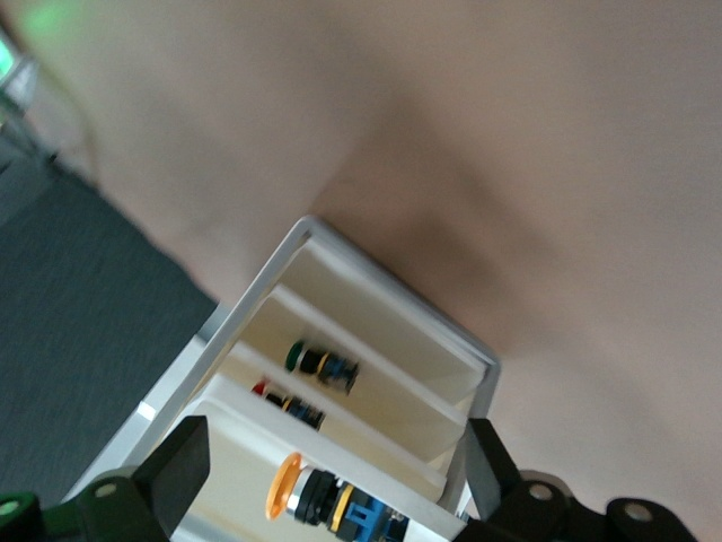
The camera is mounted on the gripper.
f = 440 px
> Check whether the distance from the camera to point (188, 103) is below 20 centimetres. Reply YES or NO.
NO
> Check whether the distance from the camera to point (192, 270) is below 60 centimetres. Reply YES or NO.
NO
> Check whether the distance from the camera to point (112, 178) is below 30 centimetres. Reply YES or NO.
NO
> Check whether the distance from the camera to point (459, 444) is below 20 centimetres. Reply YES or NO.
NO
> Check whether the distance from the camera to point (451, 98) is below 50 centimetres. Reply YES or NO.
YES
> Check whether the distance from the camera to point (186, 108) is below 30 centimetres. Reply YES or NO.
NO
